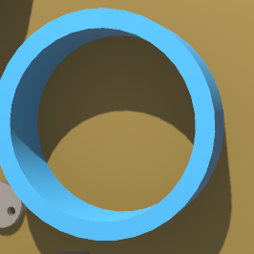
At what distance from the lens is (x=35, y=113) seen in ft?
0.875

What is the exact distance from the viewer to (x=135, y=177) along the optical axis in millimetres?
256

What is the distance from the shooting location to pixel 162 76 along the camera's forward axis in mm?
251

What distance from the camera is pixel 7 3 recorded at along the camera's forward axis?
0.271m
